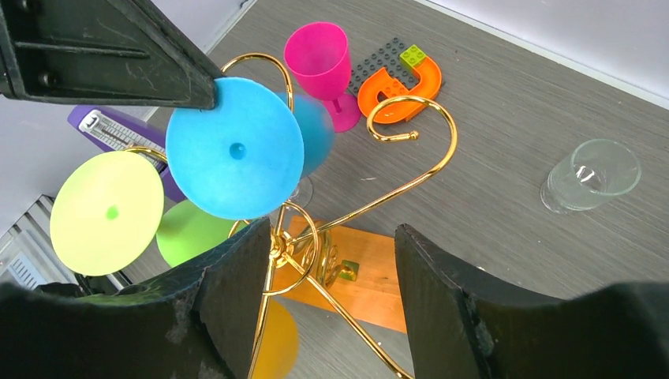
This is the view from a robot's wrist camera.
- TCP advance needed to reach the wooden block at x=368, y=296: 105 mm
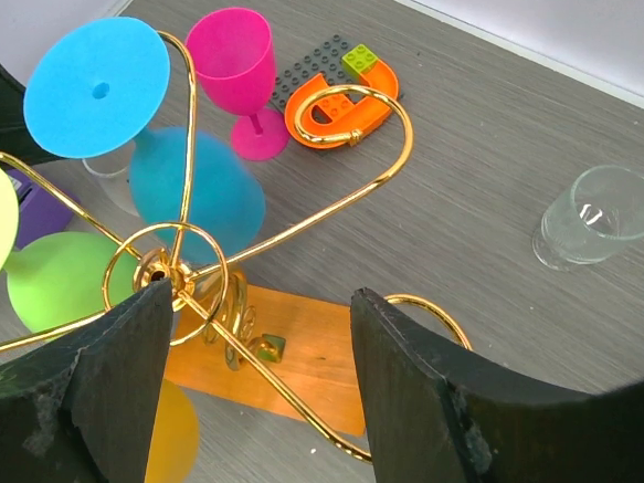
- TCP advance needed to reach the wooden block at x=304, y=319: 172 mm
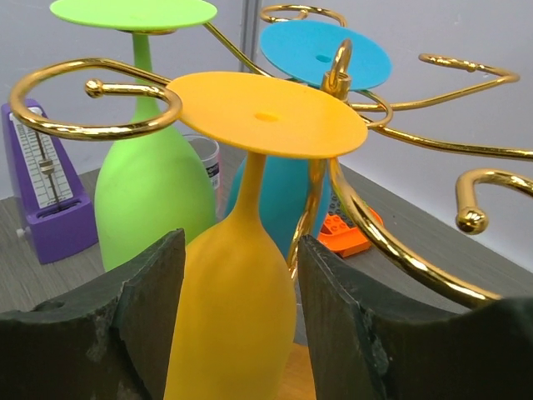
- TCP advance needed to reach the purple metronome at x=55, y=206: 211 mm
